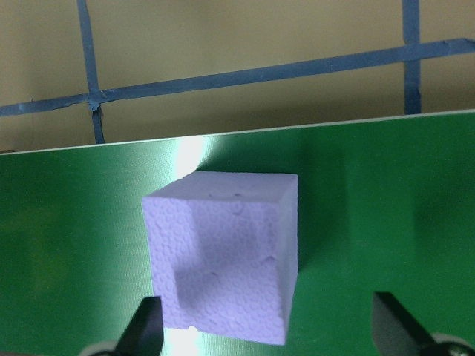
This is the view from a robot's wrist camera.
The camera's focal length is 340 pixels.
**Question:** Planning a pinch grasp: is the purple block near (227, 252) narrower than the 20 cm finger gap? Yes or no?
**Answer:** yes

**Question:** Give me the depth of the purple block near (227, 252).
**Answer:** around 14.5 cm

